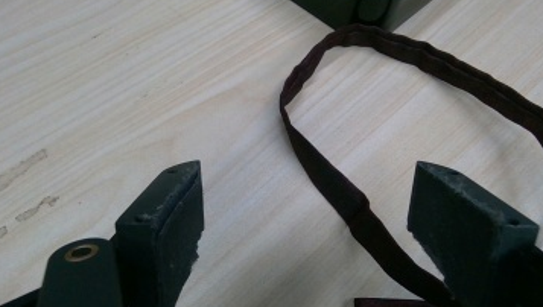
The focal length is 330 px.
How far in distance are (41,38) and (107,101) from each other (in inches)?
2.67

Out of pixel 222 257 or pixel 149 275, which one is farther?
pixel 222 257

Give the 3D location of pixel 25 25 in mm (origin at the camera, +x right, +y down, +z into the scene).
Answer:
(-150, -78, 205)

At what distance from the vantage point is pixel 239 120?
16.8 centimetres

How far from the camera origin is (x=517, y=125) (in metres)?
0.164

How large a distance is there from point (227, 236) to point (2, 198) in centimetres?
10.5

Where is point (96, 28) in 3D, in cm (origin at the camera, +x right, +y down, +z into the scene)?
(-10.5, -7.6, 20.2)

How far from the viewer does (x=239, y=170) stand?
155 millimetres

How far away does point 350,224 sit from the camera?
141mm

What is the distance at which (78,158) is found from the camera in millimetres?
160

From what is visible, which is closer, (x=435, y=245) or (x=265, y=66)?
(x=435, y=245)

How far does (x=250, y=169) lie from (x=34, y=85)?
130 millimetres

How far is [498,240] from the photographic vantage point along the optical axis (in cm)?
6.7

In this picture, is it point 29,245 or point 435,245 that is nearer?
point 435,245

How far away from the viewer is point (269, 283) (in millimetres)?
131

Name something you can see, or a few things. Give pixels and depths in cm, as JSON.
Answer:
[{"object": "strap", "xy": [352, 201], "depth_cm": 14.3}]

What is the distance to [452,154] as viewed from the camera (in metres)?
0.158

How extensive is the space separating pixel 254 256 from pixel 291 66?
0.344ft
